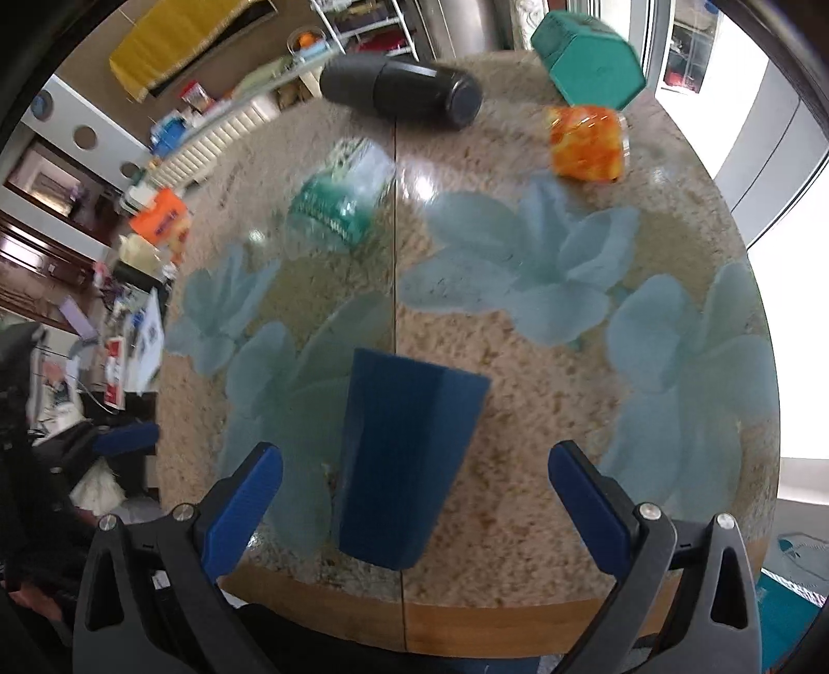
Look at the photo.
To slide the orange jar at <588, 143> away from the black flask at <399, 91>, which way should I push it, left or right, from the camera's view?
Right

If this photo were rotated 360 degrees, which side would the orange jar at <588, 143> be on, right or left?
Right

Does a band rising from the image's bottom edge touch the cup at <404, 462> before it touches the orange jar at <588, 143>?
Yes

